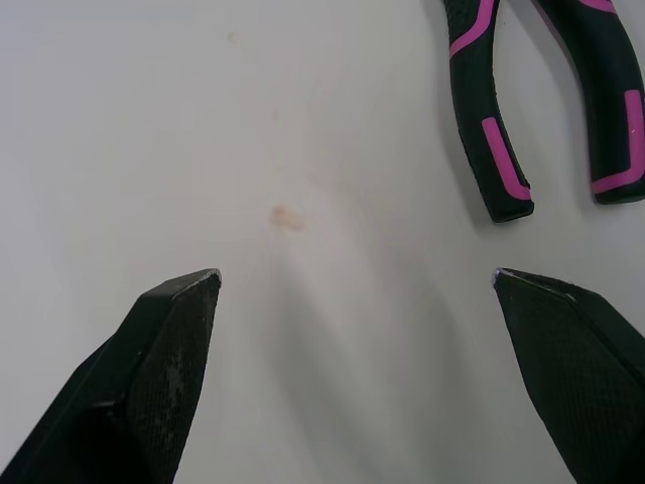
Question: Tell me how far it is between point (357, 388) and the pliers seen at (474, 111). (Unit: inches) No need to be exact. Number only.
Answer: 4

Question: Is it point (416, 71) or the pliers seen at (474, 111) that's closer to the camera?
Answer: pliers seen at (474, 111)

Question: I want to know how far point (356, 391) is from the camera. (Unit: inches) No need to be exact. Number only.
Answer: 6

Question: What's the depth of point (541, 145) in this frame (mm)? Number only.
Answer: 135

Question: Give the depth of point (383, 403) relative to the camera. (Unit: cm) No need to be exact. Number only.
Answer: 14

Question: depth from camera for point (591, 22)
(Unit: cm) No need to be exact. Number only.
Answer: 12

